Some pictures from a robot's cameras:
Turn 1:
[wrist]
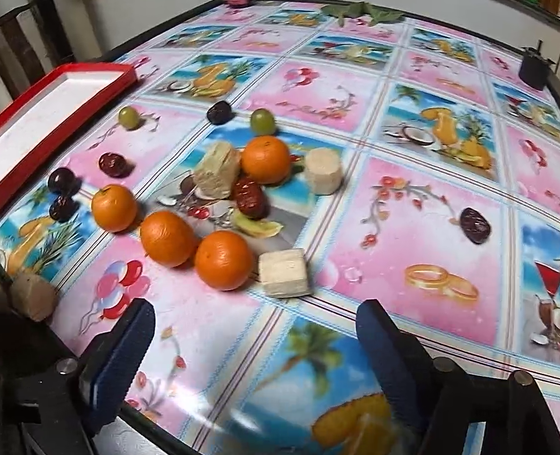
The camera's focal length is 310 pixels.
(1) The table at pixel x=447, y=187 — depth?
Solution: Roughly 22.7 cm.
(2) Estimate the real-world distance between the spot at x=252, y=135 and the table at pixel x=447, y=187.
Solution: Estimated: 17.9 cm.
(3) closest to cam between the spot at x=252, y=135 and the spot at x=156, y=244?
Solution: The spot at x=156, y=244 is nearer the lens.
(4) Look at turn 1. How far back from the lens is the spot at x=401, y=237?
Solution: Its depth is about 20.1 cm.
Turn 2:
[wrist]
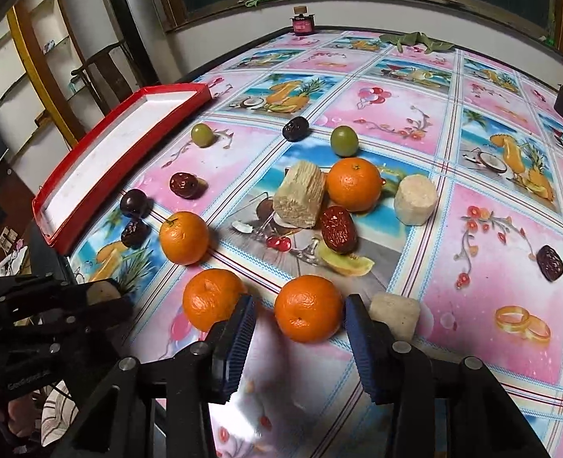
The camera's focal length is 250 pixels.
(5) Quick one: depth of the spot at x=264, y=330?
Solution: It's 13.3 cm away.
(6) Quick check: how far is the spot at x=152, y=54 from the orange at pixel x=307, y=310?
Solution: Straight line: 217.2 cm.
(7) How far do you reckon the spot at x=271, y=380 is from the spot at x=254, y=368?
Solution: Roughly 1.2 cm in a straight line.
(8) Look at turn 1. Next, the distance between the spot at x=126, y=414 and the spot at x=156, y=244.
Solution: About 10.3 cm.
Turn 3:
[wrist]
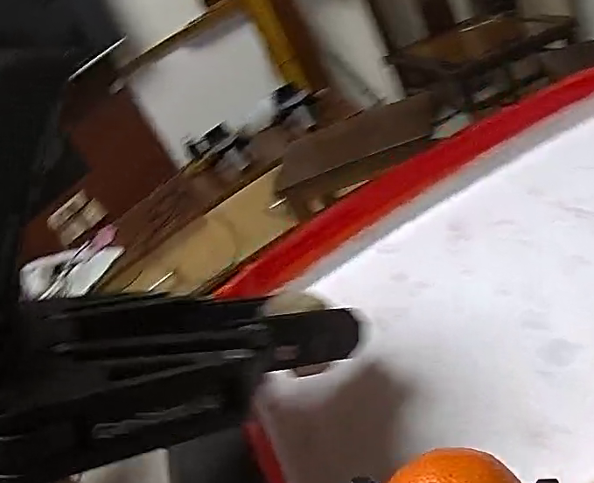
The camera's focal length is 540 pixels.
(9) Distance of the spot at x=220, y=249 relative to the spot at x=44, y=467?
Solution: Best guess: 165.6 cm.
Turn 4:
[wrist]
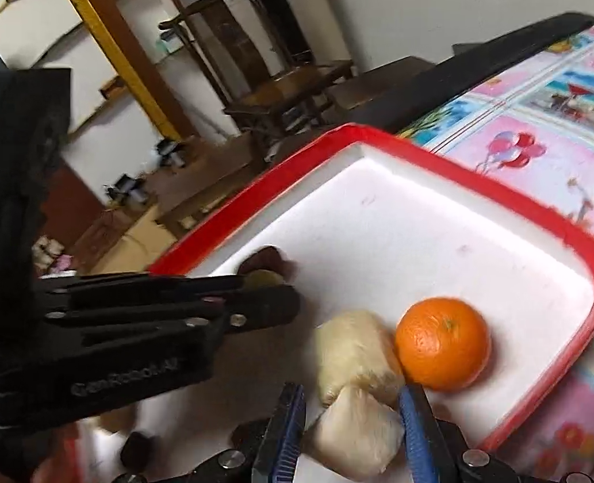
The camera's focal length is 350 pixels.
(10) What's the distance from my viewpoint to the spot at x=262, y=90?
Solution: About 147.7 cm from the camera.
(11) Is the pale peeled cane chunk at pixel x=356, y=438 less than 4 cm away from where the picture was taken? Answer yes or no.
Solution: No
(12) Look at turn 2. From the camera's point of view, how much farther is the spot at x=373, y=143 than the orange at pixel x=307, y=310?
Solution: Estimated 10.1 cm.
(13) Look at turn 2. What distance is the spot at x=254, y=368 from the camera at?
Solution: 12.1 cm from the camera.
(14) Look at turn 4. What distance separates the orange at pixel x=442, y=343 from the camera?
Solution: Looks like 11.1 cm.
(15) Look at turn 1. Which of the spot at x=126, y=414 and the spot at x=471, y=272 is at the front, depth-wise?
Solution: the spot at x=126, y=414
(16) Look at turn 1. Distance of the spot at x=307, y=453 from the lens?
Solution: 12.1 cm, roughly.
